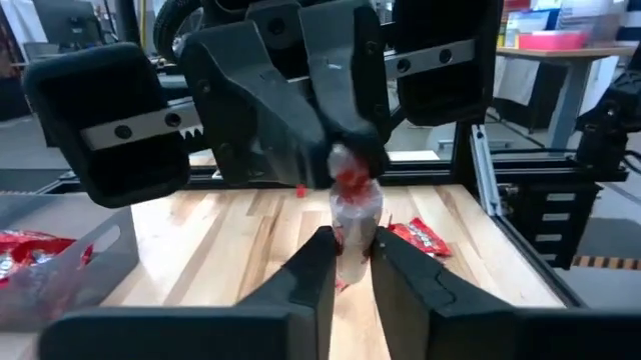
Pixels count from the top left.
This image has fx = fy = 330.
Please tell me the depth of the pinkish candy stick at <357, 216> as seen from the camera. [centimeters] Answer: 8.3
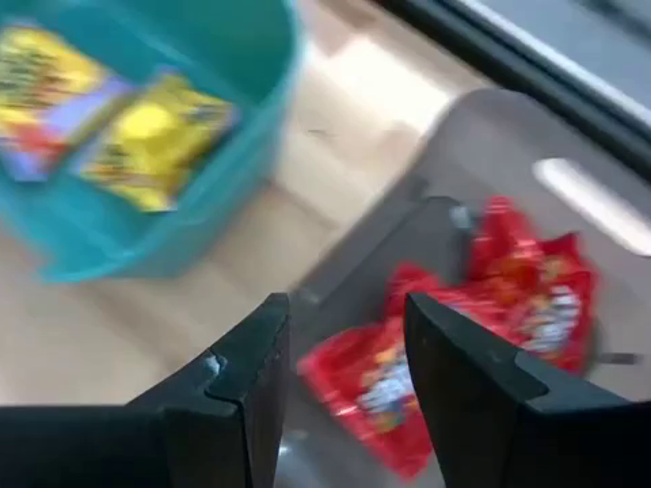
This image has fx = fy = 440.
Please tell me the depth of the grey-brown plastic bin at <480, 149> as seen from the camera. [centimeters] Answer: 18.6
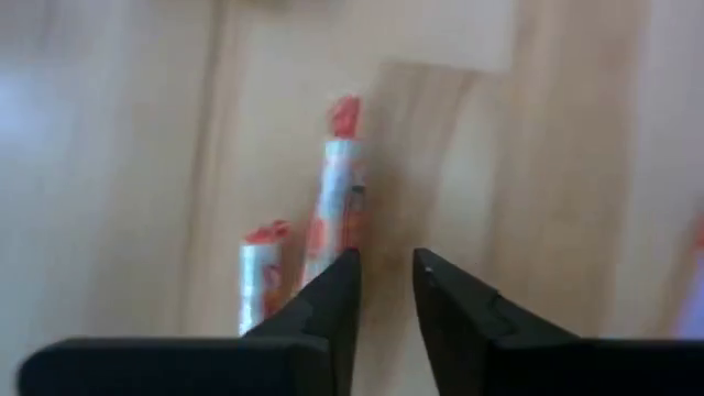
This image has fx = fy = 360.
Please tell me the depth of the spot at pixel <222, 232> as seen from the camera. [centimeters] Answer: 12.0
